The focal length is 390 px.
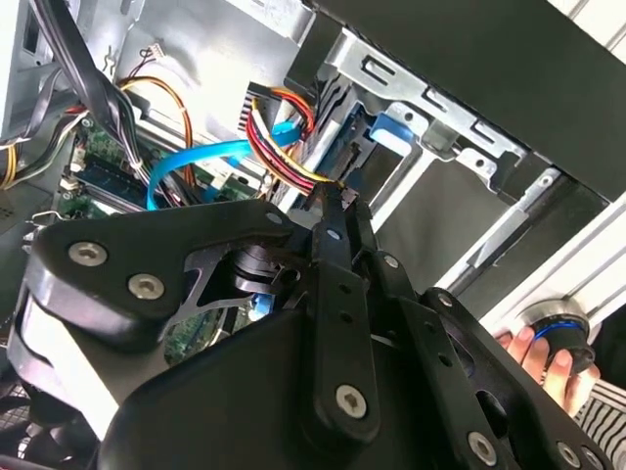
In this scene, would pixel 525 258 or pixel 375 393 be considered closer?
pixel 375 393

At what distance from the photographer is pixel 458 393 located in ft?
0.247

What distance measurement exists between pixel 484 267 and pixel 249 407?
0.443 ft

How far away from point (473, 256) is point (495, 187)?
0.102 ft

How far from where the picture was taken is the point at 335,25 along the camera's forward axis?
0.402 feet

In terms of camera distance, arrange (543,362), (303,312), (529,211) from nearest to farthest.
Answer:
(303,312)
(529,211)
(543,362)

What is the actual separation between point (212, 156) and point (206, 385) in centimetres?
16.0

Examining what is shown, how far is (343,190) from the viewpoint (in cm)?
15.3

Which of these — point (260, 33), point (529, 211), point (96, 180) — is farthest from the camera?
point (96, 180)

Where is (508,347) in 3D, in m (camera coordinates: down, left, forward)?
(0.120, -0.207, 0.405)

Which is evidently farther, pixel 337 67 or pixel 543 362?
pixel 543 362

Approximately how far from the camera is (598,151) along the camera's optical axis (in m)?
0.136

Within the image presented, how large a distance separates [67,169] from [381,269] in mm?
282

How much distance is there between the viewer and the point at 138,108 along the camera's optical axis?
0.301m

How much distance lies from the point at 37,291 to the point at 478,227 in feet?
0.609

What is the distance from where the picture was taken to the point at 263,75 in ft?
0.953

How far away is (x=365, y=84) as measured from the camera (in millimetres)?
132

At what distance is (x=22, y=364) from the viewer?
7.7cm

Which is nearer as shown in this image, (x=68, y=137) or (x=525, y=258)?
(x=525, y=258)

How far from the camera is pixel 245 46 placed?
0.917ft

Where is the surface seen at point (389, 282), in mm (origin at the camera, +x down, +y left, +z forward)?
(15, -23, 115)

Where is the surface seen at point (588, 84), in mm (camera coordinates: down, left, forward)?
(-48, -91, 125)

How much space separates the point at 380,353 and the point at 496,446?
0.092ft
